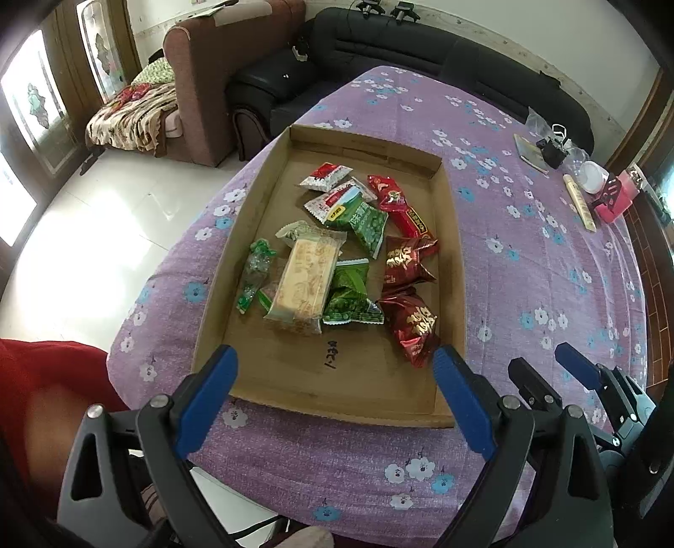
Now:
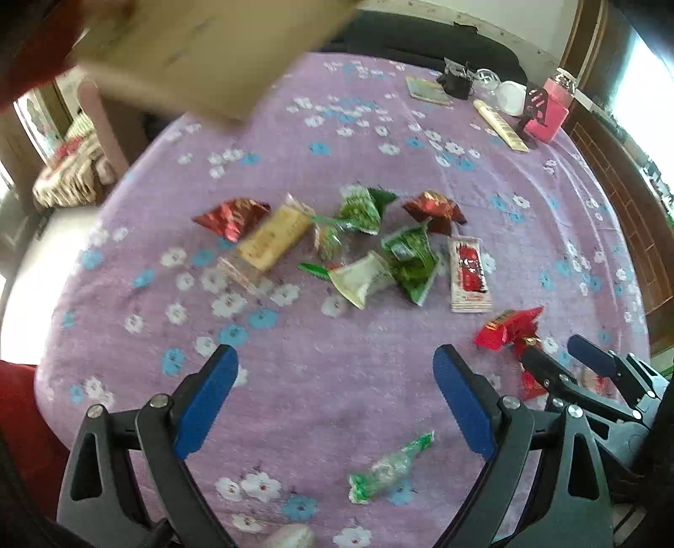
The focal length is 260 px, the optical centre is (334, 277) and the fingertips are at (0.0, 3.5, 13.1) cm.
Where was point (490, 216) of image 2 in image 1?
[567, 286]
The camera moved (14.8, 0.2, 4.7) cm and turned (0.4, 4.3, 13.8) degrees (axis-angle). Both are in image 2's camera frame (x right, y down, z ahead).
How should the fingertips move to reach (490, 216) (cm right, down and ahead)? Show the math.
Match in image 1: (567, 286)
Lens distortion: too large to triangulate
Depth by eye ≈ 24.8 cm
Right of the camera ≈ 17.5 cm
Down from the camera ≈ -6.8 cm
Offset = (right, down, depth) - fingertips = (17.5, -6.8, 24.8) - (0.0, 3.5, 13.1) = (17.5, -10.3, 11.7) cm
Between the fingers? no
